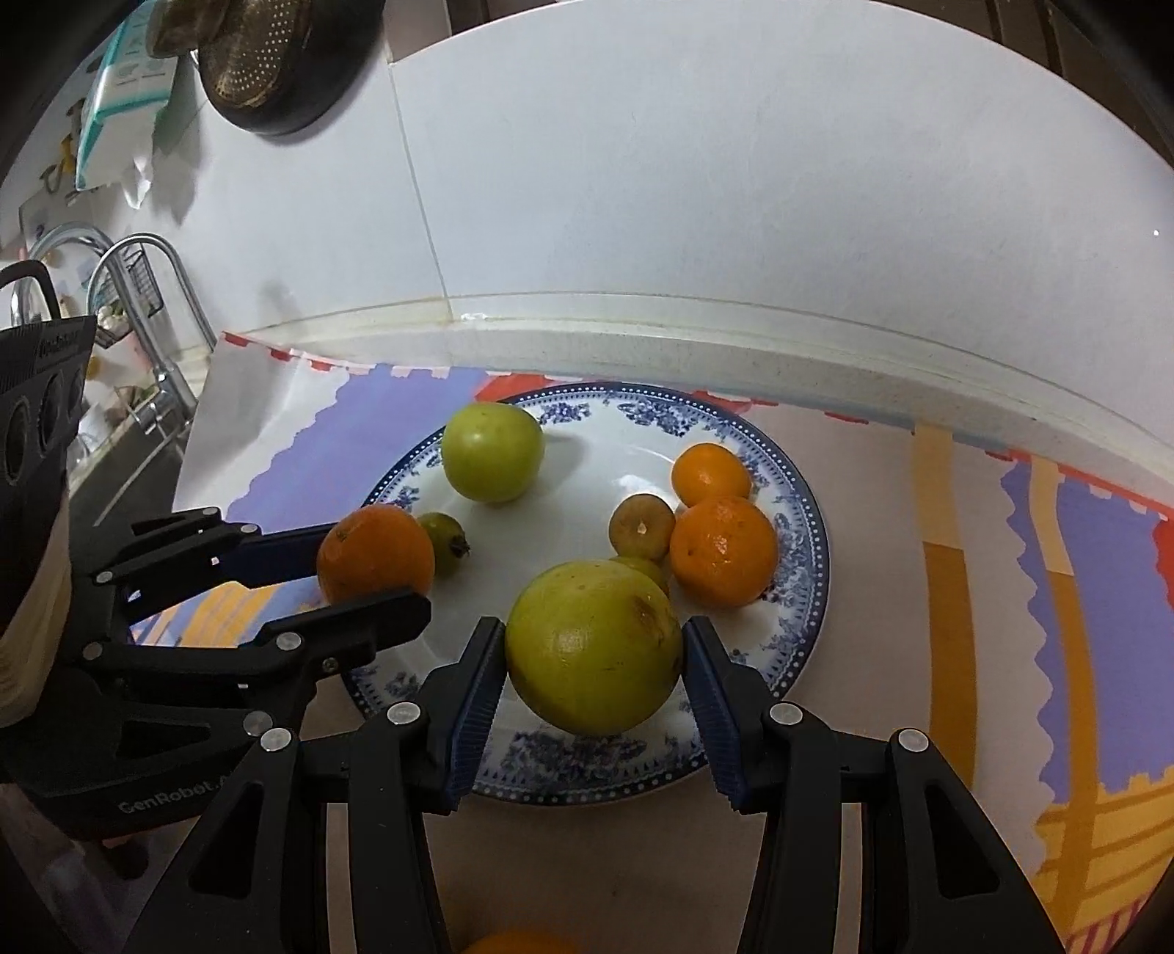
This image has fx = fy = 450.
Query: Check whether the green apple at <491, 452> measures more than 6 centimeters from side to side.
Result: no
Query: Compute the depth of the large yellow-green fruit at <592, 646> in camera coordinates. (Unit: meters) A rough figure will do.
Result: 0.10 meters
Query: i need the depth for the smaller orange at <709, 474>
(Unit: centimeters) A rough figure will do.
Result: 18 centimeters
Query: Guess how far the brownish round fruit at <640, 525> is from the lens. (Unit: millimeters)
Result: 170 millimeters
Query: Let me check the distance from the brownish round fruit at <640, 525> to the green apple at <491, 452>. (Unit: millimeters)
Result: 73 millimeters
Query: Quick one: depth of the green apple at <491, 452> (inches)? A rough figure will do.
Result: 8 inches
